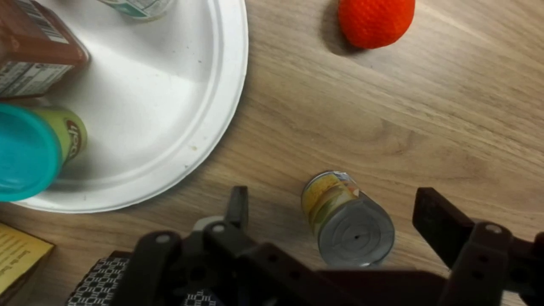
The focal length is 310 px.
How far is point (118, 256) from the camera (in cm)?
22.4
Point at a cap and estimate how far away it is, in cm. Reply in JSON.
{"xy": [31, 153], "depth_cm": 16.0}
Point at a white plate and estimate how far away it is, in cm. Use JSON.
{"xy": [154, 97], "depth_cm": 20.9}
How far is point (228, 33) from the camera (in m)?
0.187
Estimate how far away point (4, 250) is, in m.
0.201
